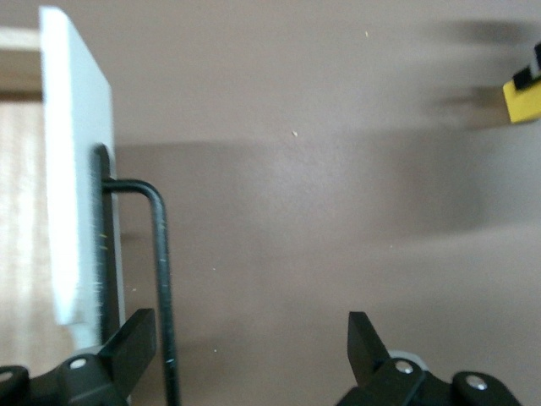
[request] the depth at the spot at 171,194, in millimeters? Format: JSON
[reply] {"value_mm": 330}
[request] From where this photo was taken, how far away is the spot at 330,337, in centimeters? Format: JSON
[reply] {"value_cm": 34.4}
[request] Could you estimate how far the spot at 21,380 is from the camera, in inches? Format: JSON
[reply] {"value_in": 3.8}
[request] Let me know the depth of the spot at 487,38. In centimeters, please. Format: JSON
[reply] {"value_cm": 40.5}
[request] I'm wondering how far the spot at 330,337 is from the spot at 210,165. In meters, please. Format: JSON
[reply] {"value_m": 0.220}
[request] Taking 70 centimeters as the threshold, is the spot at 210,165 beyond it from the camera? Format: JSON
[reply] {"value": false}
